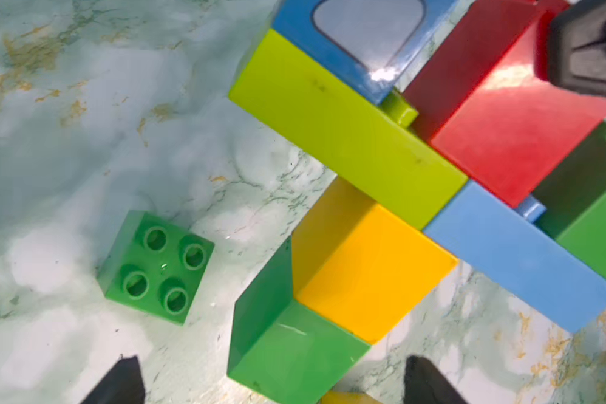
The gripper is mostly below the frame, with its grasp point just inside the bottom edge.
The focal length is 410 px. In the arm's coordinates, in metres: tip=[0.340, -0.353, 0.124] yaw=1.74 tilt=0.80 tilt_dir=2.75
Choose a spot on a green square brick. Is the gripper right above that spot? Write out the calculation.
Green square brick: at (155, 268)
Where the gripper would land: (177, 322)
Error right in the image ≈ -0.009 m
Error up in the image ≈ 0.019 m
Image right, in the arm's axes = (cos(yaw), sin(yaw)) = (cos(1.74), sin(1.74)) = (-0.168, 0.986)
Image up, in the arm's axes = (-sin(yaw), cos(yaw)) = (-0.986, -0.168)
Move = error right * image right + error up * image up = -0.009 * (-0.168, 0.986) + 0.019 * (-0.986, -0.168) = (-0.017, -0.012) m
Goal = tip + move = (0.340, -0.353) + (-0.017, -0.012) = (0.323, -0.365) m
Distance to move = sqrt((-0.017)^2 + (-0.012)^2) = 0.021 m
Lined up (within 0.02 m)? 0.021 >= 0.02, so no
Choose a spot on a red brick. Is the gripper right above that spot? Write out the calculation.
Red brick: at (501, 111)
Where the gripper would land: (177, 322)
Error right in the image ≈ 0.052 m
Error up in the image ≈ 0.060 m
Image right, in the arm's axes = (cos(yaw), sin(yaw)) = (cos(1.74), sin(1.74)) = (-0.168, 0.986)
Image up, in the arm's axes = (-sin(yaw), cos(yaw)) = (-0.986, -0.168)
Move = error right * image right + error up * image up = 0.052 * (-0.168, 0.986) + 0.060 * (-0.986, -0.168) = (-0.068, 0.041) m
Goal = tip + move = (0.340, -0.353) + (-0.068, 0.041) = (0.272, -0.312) m
Distance to move = sqrt((-0.068)^2 + 0.041^2) = 0.079 m
Lined up (within 0.02 m)? 0.079 >= 0.02, so no
